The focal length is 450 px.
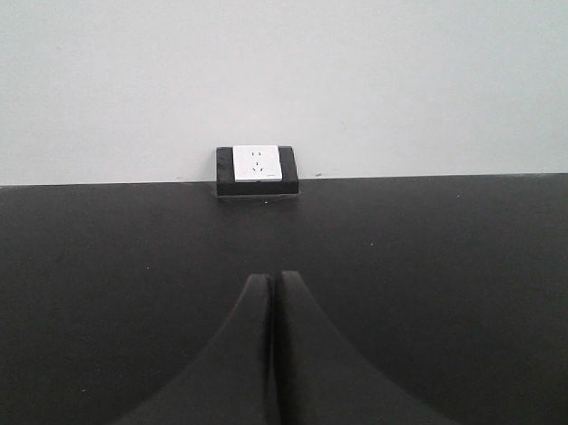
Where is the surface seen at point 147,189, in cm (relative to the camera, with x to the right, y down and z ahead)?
(-24.6, -4.1, 80.3)

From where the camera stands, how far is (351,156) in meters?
0.89

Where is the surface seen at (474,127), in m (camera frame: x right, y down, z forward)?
(0.382, -0.172, 0.904)

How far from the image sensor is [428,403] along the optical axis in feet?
1.17

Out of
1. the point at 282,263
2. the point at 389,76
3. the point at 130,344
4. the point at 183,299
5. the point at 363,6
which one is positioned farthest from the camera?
the point at 389,76

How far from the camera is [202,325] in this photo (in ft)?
1.44

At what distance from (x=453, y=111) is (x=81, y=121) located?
27.63 inches

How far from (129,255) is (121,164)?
31.3cm

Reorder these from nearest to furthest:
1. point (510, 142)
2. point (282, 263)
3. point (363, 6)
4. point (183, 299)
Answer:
point (183, 299)
point (282, 263)
point (363, 6)
point (510, 142)

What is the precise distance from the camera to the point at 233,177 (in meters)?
0.78

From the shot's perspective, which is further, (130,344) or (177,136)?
(177,136)

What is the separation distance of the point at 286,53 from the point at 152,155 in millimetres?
310

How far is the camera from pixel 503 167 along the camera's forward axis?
3.104 ft

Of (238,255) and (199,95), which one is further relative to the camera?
(199,95)

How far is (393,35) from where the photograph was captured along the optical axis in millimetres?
810

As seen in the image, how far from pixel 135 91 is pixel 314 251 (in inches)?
17.59

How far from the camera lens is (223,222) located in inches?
26.49

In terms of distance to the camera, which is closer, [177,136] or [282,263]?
[282,263]

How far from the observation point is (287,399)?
9.4 centimetres

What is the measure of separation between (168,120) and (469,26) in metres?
0.58

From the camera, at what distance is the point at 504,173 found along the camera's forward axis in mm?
950

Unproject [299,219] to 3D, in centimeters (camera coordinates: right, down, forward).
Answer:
(2.5, 1.1, 69.1)

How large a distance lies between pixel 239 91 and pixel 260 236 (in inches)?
12.51
